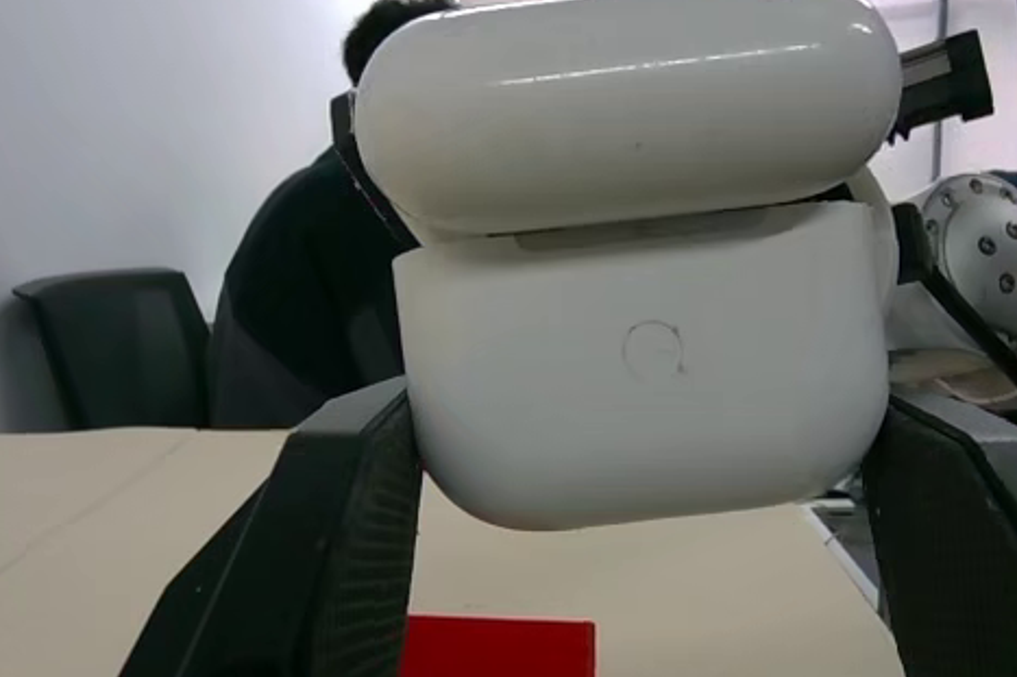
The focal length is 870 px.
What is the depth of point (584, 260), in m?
0.085
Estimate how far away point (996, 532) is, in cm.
6.6
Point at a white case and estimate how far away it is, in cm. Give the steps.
Location: (667, 366)
Endpoints: (410, 395), (882, 345)
Apparent size = sqrt((882 - 410)**2 + (395 - 345)**2) = 475 px
True size ~ 4.9 cm
Distance from the camera = focal length * true size / apparent size = 870 * 4.9 / 475 = 9.0 cm
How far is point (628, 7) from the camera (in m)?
0.077
